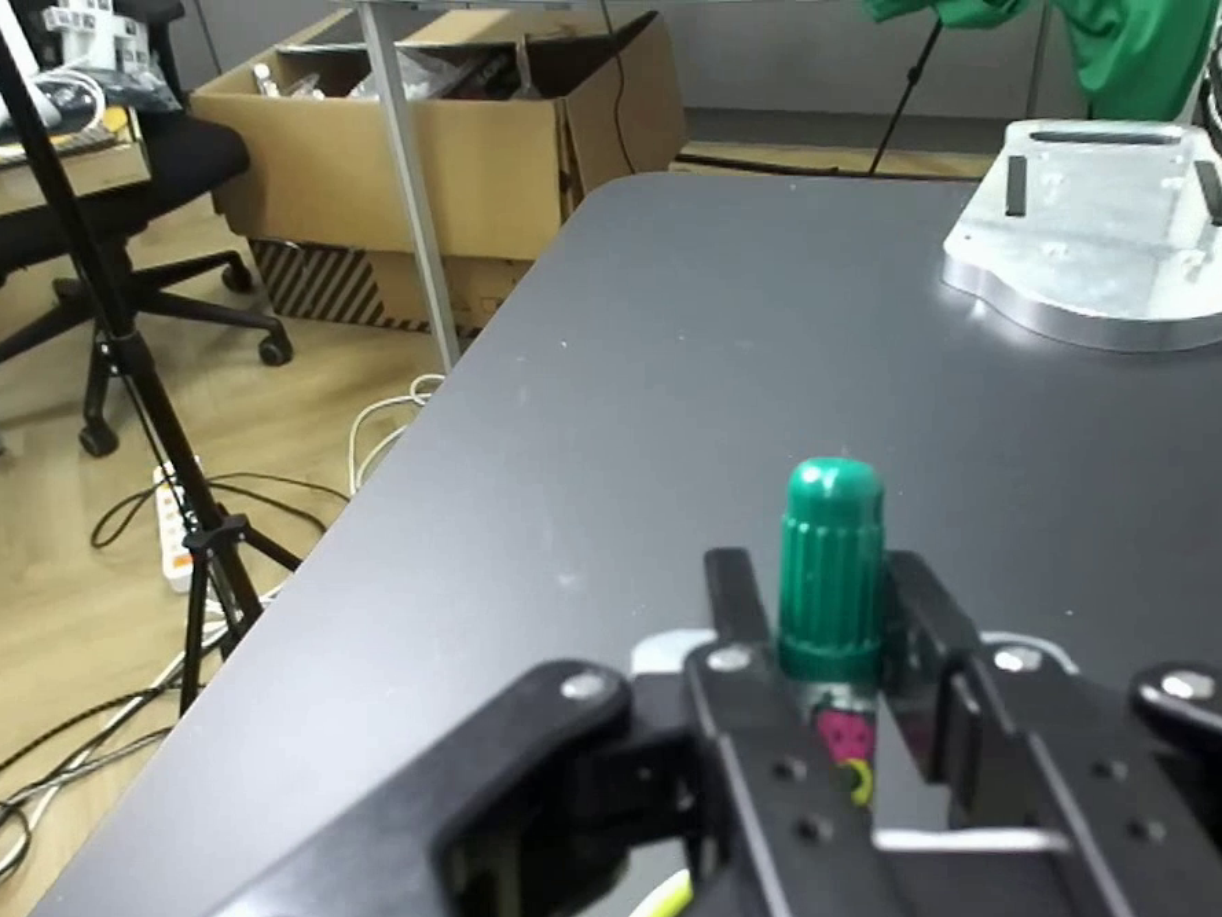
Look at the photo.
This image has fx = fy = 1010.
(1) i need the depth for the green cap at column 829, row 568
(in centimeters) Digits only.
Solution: 15.5
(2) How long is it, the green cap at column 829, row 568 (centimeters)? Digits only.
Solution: 3.5
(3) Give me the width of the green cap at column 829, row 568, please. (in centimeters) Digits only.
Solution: 1.6
